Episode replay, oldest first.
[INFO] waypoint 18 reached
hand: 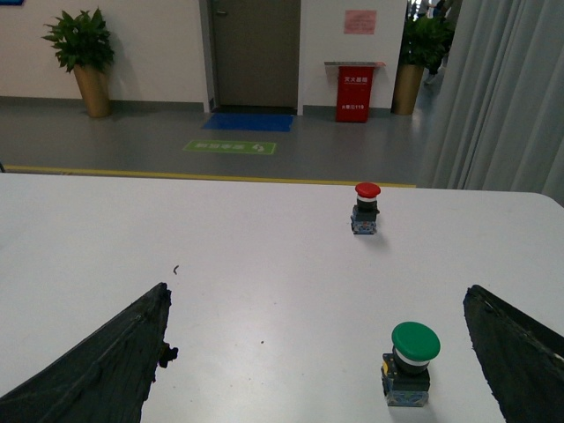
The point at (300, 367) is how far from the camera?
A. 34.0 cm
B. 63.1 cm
A
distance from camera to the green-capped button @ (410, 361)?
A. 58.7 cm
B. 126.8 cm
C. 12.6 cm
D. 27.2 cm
D
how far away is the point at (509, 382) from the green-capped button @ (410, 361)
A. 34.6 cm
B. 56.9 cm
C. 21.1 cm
C
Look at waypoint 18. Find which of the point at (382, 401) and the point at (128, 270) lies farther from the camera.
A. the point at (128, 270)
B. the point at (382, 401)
A
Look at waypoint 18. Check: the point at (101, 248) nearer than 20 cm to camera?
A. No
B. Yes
A
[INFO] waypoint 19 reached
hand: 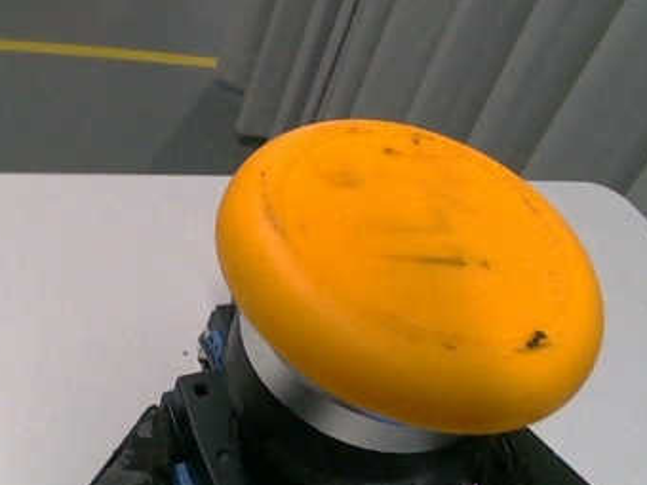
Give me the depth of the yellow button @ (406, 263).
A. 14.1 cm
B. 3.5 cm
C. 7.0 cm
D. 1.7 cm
C
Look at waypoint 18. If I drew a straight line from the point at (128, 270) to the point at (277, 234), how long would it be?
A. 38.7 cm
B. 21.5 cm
B
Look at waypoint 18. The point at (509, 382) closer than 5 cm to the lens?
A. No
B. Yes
A
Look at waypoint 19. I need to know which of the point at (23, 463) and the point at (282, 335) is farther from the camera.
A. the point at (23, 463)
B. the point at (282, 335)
A
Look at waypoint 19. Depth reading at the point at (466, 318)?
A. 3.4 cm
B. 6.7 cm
B
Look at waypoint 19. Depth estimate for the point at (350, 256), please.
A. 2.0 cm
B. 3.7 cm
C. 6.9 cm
C
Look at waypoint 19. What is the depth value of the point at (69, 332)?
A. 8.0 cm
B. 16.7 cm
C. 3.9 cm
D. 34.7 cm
D
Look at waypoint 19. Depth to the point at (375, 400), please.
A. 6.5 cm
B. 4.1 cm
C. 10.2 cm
A
